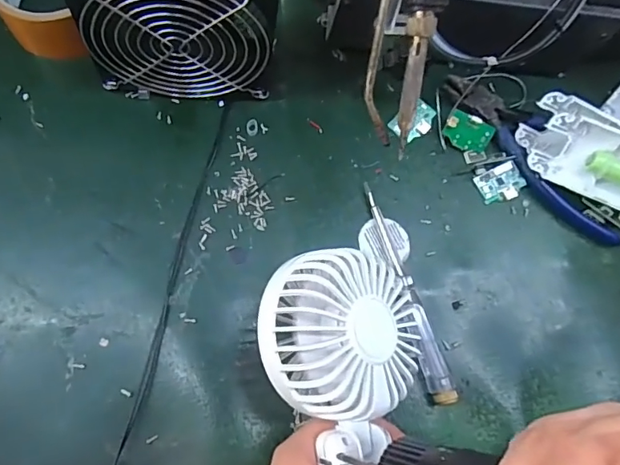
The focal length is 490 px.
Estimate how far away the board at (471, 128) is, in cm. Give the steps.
Edge pixels: (446, 121), (488, 144)
True size parallel to the image plane ≈ 3.4 cm
Size in pixels = √((488 − 446)² + (144 − 121)²) = 48 px
Depth = focal length × true size / size in pixels = 490 × 3.4 / 48 = 34.7 cm
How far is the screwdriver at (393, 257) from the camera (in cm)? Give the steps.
Edge pixels: (364, 192), (458, 398)
True size parallel to the image plane ≈ 14.4 cm
Size in pixels = √((458 − 364)² + (398 − 192)²) = 226 px
Depth = focal length × true size / size in pixels = 490 × 14.4 / 226 = 31.2 cm
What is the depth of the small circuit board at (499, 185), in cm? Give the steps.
Edge pixels: (480, 193), (520, 174)
True size parallel to the image plane ≈ 3.1 cm
Size in pixels = √((520 − 480)² + (193 − 174)²) = 44 px
Depth = focal length × true size / size in pixels = 490 × 3.1 / 44 = 34.5 cm
